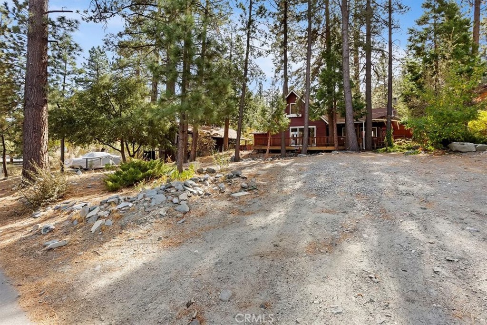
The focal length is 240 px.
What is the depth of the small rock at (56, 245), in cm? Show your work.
Endpoints: (45, 248), (67, 241)
Actual size ≈ 38.2 cm
Size in the image = √((67 - 45)² + (248 - 241)²) = 23 px
Depth = focal length · actual size / size in the image = 240 · 38.2 / 23 = 398.6 cm
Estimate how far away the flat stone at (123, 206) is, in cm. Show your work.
Endpoints: (115, 207), (133, 204)
Actual size ≈ 36.8 cm
Size in the image = √((133 - 115)² + (207 - 204)²) = 18 px
Depth = focal length · actual size / size in the image = 240 · 36.8 / 18 = 490.7 cm
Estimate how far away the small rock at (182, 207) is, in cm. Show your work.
Endpoints: (175, 208), (189, 208)
Actual size ≈ 30.0 cm
Size in the image = 189 - 175 = 14 px
Depth = focal length · actual size / size in the image = 240 · 30.0 / 14 = 514.3 cm
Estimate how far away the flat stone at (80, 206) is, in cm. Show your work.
Endpoints: (72, 208), (88, 203)
Actual size ≈ 38.8 cm
Size in the image = √((88 - 72)² + (208 - 203)²) = 17 px
Depth = focal length · actual size / size in the image = 240 · 38.8 / 17 = 547.8 cm
